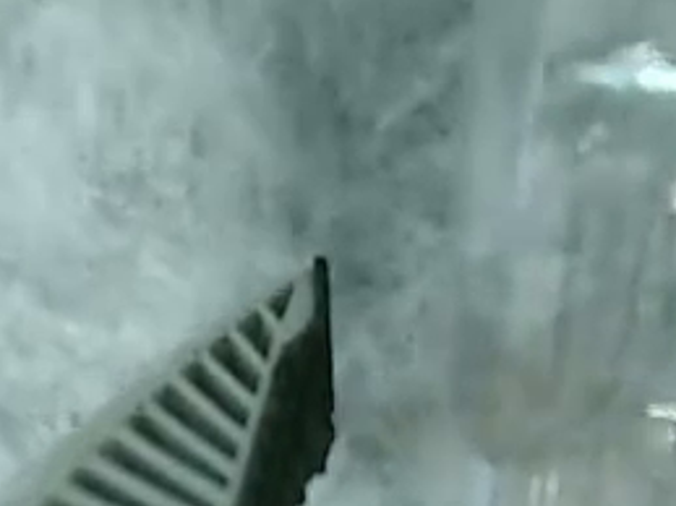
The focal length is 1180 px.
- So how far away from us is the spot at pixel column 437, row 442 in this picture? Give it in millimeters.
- 140mm.
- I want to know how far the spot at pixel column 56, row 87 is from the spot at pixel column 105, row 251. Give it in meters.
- 0.020m.
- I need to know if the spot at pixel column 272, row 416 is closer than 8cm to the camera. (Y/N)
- N.
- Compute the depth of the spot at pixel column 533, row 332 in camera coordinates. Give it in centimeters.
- 12.9cm.
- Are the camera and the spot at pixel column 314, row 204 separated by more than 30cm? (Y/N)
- N.
